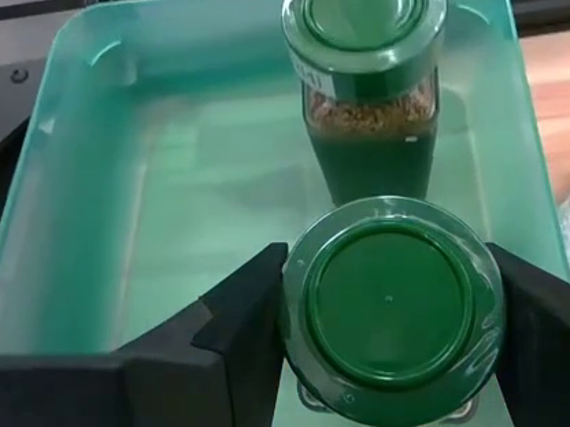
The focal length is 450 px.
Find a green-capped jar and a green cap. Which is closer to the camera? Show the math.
Green-capped jar: at (392, 323), depth: about 8.2 cm
Green cap: at (365, 2), depth: about 12.2 cm
Comparison: 8.2 < 12.2
Answer: green-capped jar
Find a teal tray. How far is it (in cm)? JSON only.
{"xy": [167, 178], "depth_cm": 23.1}
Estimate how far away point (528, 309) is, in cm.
7.9
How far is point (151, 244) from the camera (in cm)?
21.7
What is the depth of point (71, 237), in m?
0.190
